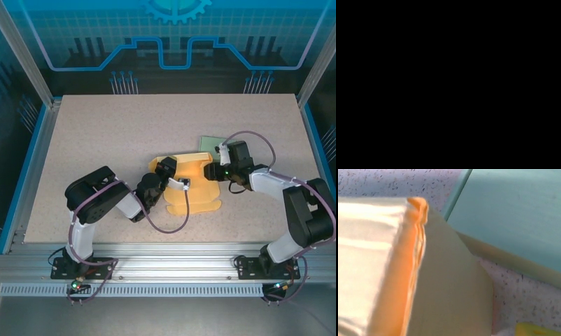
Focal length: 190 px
How big is the sideways gap from the hand to the green sheet located at (x=550, y=205), and which way in cm? Just the number. Use signs: + is right.
+4.0

I want to know how far the green sheet located at (x=550, y=205) is from the camera. Report lengths in cm. Just the number.
9.7

Up or down relative to the camera picture to get the arm pointing at the green sheet located at (x=550, y=205)?
up

